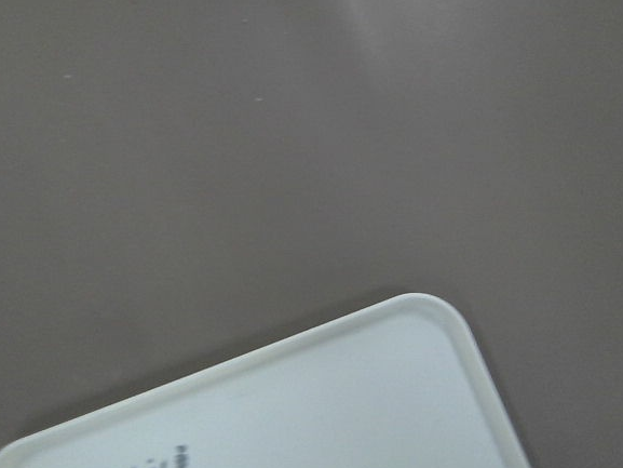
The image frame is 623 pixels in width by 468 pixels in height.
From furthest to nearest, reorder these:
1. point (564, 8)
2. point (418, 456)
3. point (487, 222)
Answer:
point (564, 8), point (487, 222), point (418, 456)

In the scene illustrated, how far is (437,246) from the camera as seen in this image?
1.164 ft

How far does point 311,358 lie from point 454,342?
0.098 metres

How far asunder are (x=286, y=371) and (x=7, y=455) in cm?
19.2

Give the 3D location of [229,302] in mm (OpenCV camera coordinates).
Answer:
(-57, 47, 346)

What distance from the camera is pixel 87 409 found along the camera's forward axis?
0.333 m

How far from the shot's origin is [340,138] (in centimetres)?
36.4

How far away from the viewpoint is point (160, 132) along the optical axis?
0.361 metres

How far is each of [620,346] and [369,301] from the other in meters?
0.175

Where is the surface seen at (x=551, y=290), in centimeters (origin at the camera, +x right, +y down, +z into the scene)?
(16.7, 3.9, 35.2)

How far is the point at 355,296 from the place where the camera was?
34.8cm

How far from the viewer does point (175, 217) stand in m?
0.353

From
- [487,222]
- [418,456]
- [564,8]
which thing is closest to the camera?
[418,456]

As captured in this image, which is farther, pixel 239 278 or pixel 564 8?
pixel 564 8

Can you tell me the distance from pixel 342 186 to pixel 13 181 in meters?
0.234

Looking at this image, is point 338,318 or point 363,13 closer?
point 338,318

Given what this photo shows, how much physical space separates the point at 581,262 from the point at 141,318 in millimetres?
309

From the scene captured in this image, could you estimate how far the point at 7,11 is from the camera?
0.370 m

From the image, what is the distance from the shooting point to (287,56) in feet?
1.221

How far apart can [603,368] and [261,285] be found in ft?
0.788

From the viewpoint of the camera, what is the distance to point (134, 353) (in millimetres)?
339

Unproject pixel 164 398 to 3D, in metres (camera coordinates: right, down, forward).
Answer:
(-0.098, 0.110, 0.332)
